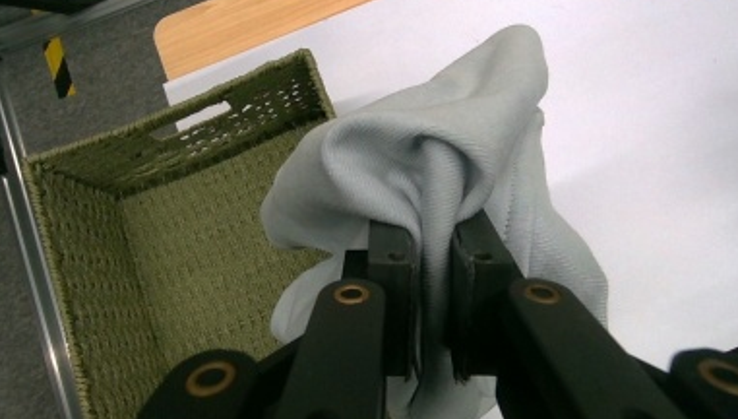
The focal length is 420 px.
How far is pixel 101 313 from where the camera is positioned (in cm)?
37.0

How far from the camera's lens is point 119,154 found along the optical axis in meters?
0.394

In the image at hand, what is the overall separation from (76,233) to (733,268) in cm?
63.2

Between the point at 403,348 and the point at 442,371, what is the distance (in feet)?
0.065

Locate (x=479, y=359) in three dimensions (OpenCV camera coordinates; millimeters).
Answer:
(21, 29, 81)

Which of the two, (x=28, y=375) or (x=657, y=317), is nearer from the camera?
(x=657, y=317)

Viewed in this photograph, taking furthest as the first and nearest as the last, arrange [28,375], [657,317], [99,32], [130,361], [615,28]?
[99,32], [28,375], [615,28], [657,317], [130,361]

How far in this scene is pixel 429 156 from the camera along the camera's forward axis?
0.297ft

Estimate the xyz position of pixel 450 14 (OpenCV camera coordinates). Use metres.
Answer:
(0.093, -0.222, 0.473)

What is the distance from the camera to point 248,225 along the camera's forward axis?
0.445m

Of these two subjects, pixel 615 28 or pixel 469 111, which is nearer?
pixel 469 111

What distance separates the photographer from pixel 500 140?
9.2 centimetres

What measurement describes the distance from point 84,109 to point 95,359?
3.599ft

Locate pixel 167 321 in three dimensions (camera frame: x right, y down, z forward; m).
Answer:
(-0.206, 0.114, 0.436)

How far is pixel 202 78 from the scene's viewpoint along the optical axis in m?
0.481

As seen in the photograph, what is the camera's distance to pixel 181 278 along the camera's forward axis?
1.452 ft

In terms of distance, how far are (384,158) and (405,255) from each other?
2.4 centimetres

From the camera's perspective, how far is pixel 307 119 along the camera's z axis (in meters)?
0.453

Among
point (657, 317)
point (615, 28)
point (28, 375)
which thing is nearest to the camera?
point (657, 317)

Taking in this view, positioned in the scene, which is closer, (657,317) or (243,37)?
(657,317)

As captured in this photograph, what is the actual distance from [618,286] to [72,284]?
50.2 centimetres

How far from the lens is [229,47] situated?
49.4 cm

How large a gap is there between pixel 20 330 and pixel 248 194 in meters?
1.090
